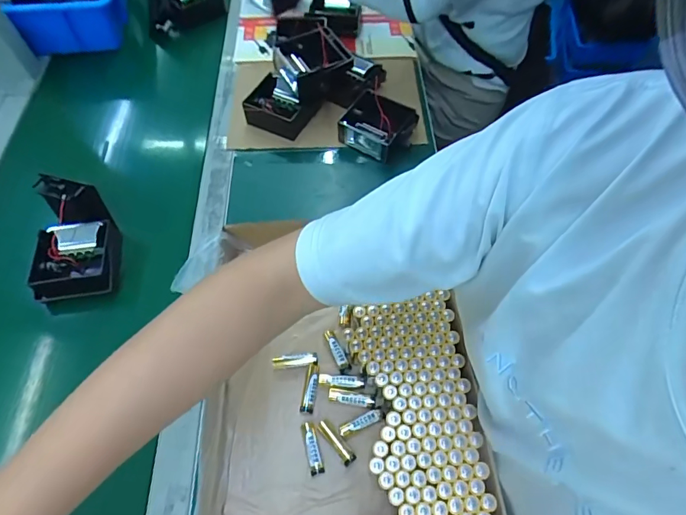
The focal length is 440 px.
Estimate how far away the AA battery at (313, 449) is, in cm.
43.1
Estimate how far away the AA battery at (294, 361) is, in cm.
47.5
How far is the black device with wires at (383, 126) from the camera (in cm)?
64.4
